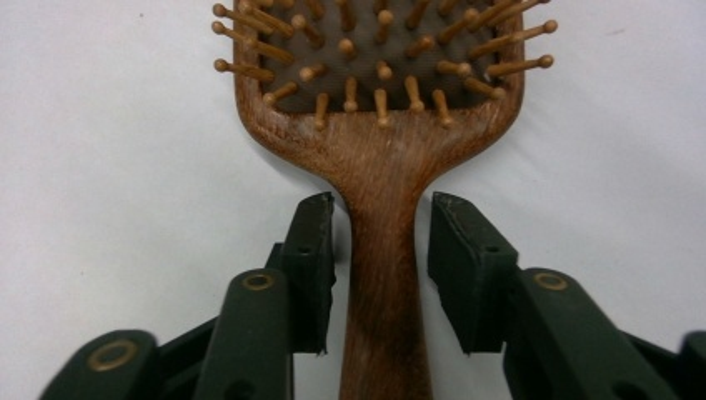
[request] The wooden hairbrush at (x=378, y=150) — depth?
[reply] Estimated at 89 mm.
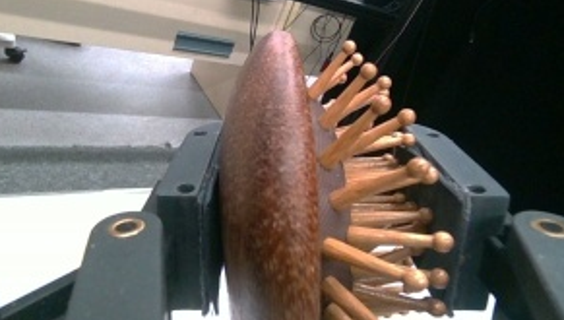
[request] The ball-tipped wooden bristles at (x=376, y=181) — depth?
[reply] Estimated at 92 mm.
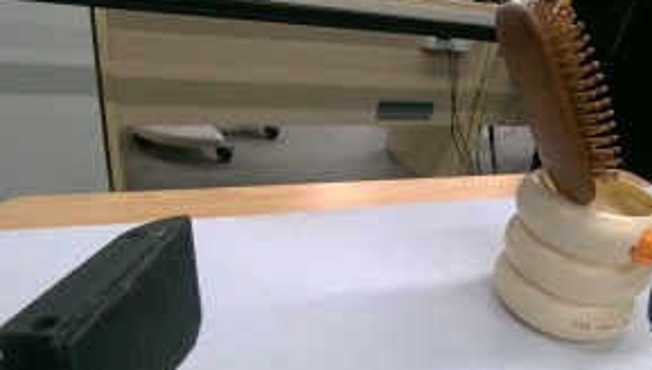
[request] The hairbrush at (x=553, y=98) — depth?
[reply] Estimated at 258 mm.
